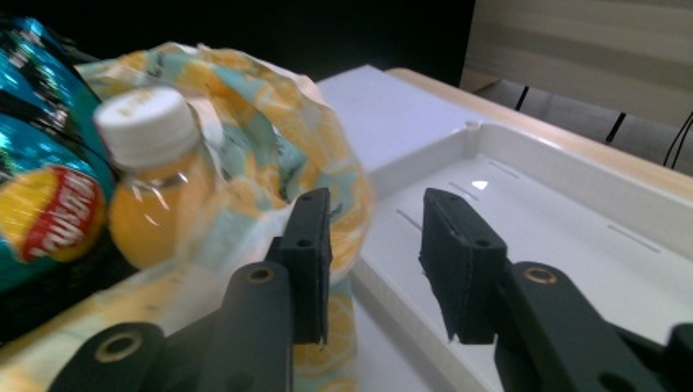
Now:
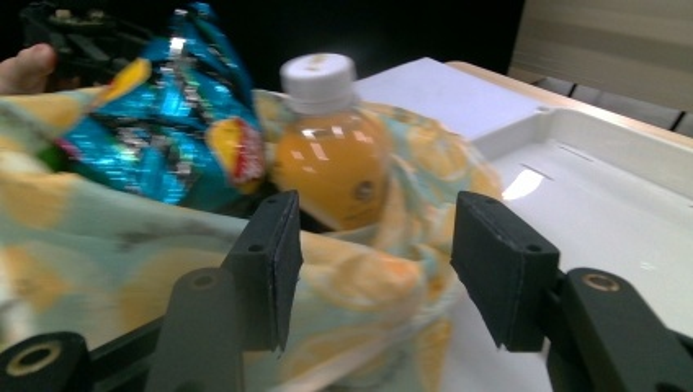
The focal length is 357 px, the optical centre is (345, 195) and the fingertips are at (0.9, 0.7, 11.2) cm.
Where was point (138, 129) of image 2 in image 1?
out of view
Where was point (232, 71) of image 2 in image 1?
[58, 101]
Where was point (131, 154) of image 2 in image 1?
out of view
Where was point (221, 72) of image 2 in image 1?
[36, 107]
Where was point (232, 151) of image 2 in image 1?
[33, 214]
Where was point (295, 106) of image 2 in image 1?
[115, 156]
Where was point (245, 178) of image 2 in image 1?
[56, 246]
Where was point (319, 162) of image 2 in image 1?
[147, 224]
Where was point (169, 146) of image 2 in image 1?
out of view
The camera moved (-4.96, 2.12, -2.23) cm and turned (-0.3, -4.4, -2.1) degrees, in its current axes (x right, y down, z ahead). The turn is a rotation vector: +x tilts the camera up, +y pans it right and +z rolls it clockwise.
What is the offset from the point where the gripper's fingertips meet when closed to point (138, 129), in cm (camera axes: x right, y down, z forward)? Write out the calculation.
In image 1: out of view, so can't triangulate
Depth by eye ≈ 13.9 cm
Right of the camera = (x − centre x) × depth ÷ focal length = (138 − 345) × 13.9 ÷ 357 = -8.1 cm
Down from the camera = (y − centre y) × depth ÷ focal length = (129 − 195) × 13.9 ÷ 357 = -2.6 cm
From the fingertips = (right, down, depth) − fingertips = (-8.1, -2.6, 13.9) − (0.9, 0.7, 11.2) = (-9.0, -3.3, 2.7) cm
Between the fingers? no
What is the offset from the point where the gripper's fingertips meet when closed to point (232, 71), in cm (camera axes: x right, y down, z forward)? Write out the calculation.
In image 1: (58, 101)
Lens distortion: small
Corrected for the turn = (58, 101) rotated by (0.3, 4.4, 2.1) degrees = (104, 95)
Parallax in x = 104 − 232 = -128 px
Pixels from centre = 104 − 345 = -241 px
Depth = (focal length × move right − pixels from centre × move ahead) ÷ parallax = (357 × (-4.96) − (-241) × (-2.23)) ÷ (-128) = (-1770.72 − 537.43) ÷ (-128) = -2308.15 ÷ (-128) = 18.0 cm
Right of the camera = (x − centre x) × depth ÷ focal length = (232 − 345) × 18.0 ÷ 357 = -5.7 cm
Down from the camera = (y − centre y) × depth ÷ focal length = (71 − 195) × 18.0 ÷ 357 = -6.3 cm
From the fingertips = (right, down, depth) − fingertips = (-5.7, -6.3, 18.0) − (0.9, 0.7, 11.2) = (-6.6, -7.0, 6.8) cm
Between the fingers? no
